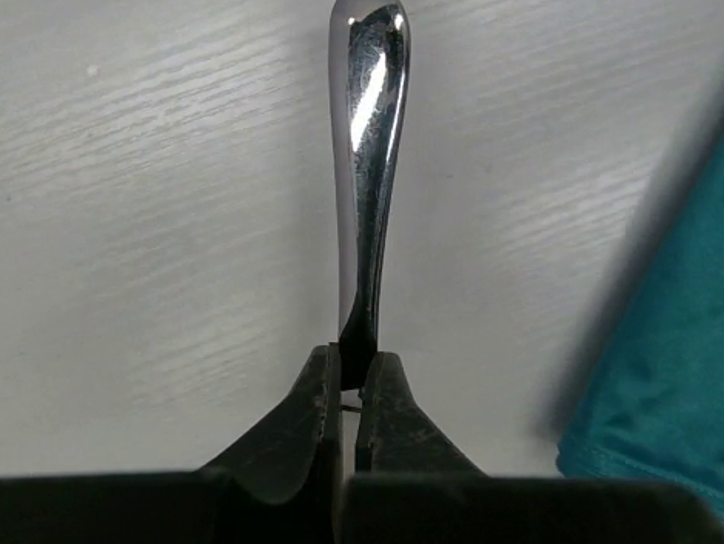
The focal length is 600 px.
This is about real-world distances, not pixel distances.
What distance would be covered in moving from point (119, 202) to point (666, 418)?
165mm

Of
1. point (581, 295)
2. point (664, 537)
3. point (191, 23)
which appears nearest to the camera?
point (664, 537)

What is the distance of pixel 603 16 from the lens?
153 mm

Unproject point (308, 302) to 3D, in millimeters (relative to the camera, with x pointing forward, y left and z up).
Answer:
(176, 15, -9)

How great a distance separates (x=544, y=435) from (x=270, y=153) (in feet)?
0.40

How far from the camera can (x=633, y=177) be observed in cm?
16.6

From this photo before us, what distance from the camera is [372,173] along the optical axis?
12.7cm

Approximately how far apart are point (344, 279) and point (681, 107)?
0.10m

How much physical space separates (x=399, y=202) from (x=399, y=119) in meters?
0.04

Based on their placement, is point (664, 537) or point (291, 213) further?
point (291, 213)

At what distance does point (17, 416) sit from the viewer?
18.6cm

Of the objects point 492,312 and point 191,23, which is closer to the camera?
point 191,23

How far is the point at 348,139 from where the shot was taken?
0.408 ft

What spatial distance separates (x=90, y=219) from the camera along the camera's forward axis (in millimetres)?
167

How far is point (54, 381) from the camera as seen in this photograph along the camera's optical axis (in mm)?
182

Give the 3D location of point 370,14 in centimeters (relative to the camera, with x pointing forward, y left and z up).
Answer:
(11.6, -0.2, 4.9)

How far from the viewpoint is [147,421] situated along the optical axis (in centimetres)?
18.7

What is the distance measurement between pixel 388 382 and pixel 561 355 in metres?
0.09

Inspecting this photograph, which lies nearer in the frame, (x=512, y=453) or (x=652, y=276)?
(x=652, y=276)

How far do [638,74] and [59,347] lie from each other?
0.18 meters

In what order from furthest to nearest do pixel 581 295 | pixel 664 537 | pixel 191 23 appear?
pixel 581 295 > pixel 191 23 > pixel 664 537

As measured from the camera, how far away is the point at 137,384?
0.18 metres

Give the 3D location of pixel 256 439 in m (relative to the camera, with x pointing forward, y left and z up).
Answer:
(0.088, 0.015, -0.025)
